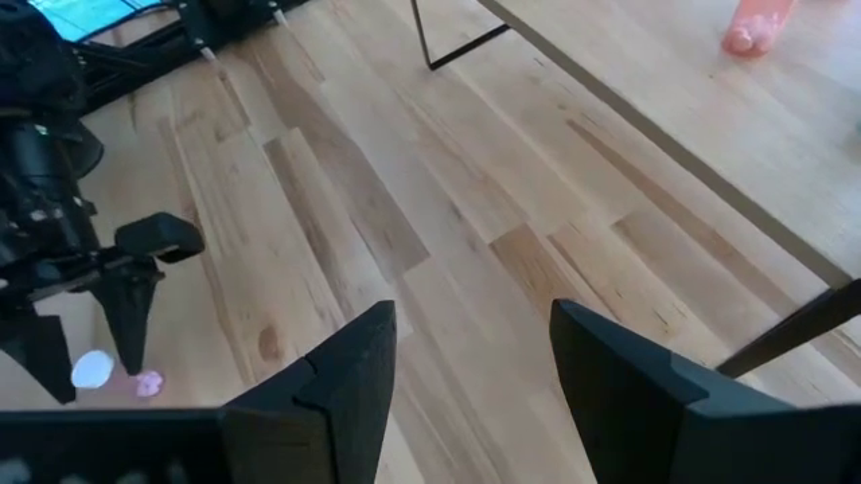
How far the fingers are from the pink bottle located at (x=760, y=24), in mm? 225 mm
